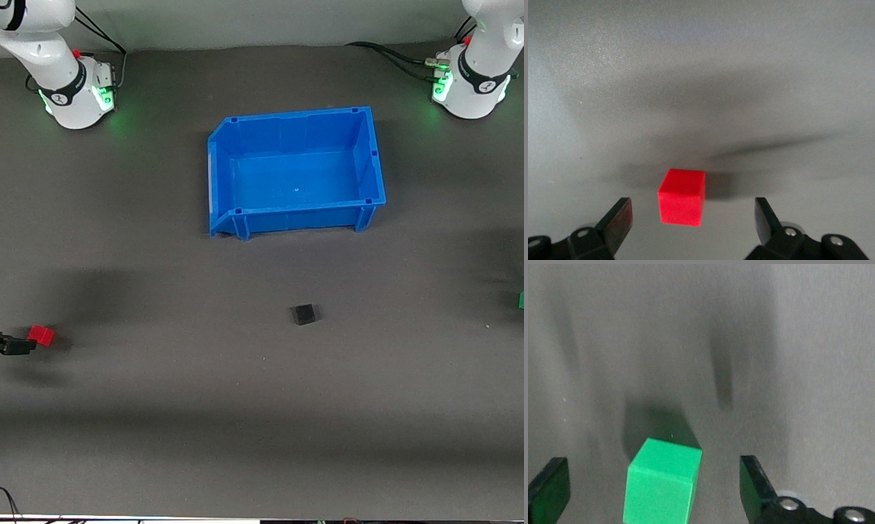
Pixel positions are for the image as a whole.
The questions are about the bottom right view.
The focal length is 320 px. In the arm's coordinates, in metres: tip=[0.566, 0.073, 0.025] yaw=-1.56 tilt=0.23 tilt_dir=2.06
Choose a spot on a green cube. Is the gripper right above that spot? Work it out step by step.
Green cube: at (662, 488)
Where the gripper would land: (655, 479)
Gap right in the picture ≈ 0.006 m
Gap up in the picture ≈ -0.001 m
Picture right, in the arm's axes = (cos(yaw), sin(yaw)) = (cos(-1.56), sin(-1.56)) = (0.011, -1.000)
Picture up, in the arm's axes = (-sin(yaw), cos(yaw)) = (1.000, 0.011)
Move = gap right × picture right + gap up × picture up = 0.006 × (0.011, -1.000) + (-0.001) × (1.000, 0.011) = (-0.001, -0.006) m
Target = tip + move = (0.566, 0.073) + (-0.001, -0.006) = (0.565, 0.067) m
Length of the move = √((-0.001)² + (-0.006)²) = 0.006 m
Lined up (within 0.02 m)? 0.006 < 0.02, so yes
